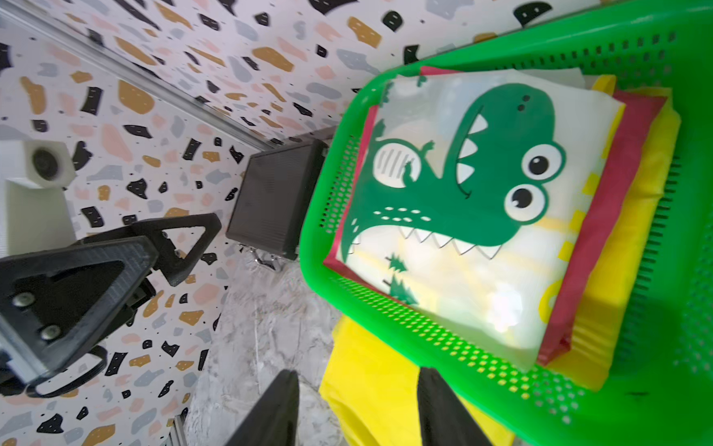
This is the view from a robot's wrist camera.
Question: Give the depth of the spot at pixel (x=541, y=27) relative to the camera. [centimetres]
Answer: That's 21.7 cm.

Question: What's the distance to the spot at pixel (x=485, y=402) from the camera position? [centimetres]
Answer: Around 17.3 cm.

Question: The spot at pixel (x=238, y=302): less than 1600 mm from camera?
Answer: Yes

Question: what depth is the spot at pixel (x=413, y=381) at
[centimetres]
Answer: It's 29.2 cm away.

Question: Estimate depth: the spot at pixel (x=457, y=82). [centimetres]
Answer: Close to 24.0 cm.

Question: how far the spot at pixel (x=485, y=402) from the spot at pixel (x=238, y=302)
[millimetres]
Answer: Straight line: 618 mm.

